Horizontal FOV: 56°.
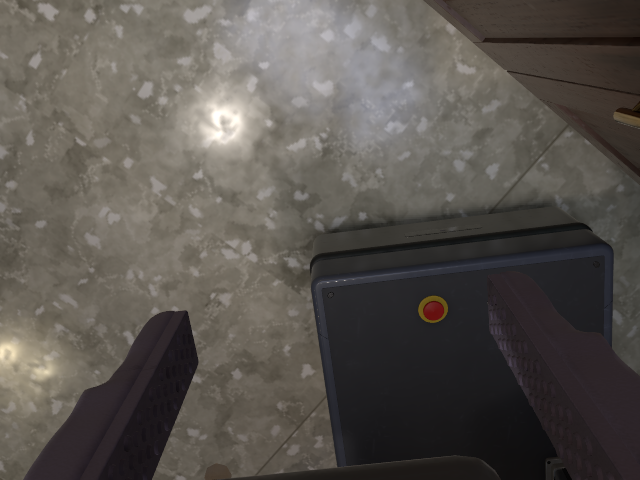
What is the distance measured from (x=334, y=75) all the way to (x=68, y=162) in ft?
1.77

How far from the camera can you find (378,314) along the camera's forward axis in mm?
984

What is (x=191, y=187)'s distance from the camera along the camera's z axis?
1.19m

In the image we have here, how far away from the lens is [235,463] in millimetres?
1392

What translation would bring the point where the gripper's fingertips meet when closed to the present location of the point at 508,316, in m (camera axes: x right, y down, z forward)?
(0.039, -0.004, -0.024)

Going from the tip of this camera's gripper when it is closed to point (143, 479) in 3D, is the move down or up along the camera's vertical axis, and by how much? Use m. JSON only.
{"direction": "down", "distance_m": 0.026}

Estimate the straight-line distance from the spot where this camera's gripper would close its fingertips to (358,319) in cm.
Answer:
82.9

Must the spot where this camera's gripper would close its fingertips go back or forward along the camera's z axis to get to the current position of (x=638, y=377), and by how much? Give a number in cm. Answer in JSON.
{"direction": "back", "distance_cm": 5.9}

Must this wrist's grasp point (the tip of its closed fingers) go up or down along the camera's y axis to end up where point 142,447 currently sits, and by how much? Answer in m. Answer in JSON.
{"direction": "down", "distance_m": 0.020}

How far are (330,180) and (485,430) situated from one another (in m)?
0.53

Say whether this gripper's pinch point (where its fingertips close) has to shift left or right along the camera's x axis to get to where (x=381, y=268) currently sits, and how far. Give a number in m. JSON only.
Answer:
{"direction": "right", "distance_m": 0.093}

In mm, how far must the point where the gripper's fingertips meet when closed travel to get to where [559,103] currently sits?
818

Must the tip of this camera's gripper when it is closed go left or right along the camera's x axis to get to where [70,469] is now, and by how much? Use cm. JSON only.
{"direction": "left", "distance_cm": 4.8}

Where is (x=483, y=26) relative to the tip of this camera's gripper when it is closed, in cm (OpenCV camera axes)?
(21.7, -31.2, 65.8)

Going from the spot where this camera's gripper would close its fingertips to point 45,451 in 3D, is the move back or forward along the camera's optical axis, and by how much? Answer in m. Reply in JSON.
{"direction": "back", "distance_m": 0.056}

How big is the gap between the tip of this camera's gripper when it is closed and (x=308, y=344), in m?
1.15

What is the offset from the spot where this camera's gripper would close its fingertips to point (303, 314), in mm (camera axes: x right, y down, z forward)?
(-40, 134, 1105)

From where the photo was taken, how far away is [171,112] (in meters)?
1.14

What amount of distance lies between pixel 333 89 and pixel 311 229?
0.28 m

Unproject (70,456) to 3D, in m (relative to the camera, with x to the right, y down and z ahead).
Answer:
(-0.044, 0.038, 0.107)
